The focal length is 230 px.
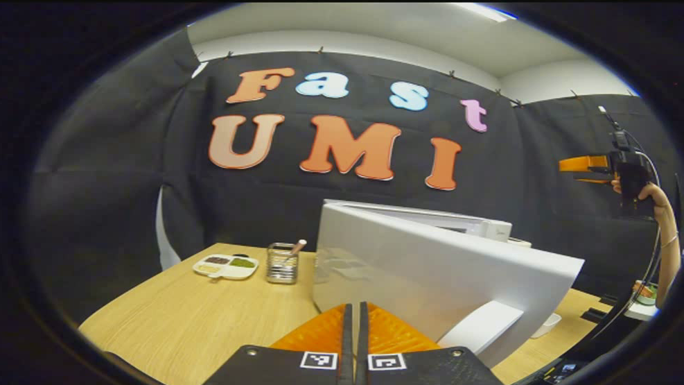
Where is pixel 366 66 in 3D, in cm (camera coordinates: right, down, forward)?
(11.0, -70.4, 91.6)

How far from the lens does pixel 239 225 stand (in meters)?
0.82

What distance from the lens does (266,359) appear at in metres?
0.06

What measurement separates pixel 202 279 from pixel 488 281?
0.56 meters

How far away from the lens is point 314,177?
0.83 m

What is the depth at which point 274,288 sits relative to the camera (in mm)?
459

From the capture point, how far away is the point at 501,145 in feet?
2.82

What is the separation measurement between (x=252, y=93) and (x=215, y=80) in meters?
0.28

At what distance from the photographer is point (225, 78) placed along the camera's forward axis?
2.856 ft

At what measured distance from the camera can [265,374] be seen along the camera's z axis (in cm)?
5.2

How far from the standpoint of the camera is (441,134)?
854 mm

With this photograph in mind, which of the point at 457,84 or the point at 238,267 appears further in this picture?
the point at 457,84

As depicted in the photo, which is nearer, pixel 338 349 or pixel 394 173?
pixel 338 349

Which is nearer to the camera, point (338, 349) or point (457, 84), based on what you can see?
point (338, 349)

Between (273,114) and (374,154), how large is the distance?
466 mm

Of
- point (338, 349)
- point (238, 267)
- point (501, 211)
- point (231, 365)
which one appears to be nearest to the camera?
point (231, 365)

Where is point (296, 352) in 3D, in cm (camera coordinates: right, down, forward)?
(-2.1, 7.6, 7.0)

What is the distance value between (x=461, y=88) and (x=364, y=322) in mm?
1227

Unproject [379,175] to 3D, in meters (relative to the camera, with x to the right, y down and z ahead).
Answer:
(0.140, -0.073, 0.826)

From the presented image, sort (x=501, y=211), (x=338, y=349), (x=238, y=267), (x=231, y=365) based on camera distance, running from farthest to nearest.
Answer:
1. (x=501, y=211)
2. (x=238, y=267)
3. (x=338, y=349)
4. (x=231, y=365)

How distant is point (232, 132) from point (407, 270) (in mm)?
940

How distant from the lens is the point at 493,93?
0.92 m

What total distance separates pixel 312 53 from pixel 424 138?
2.457 feet
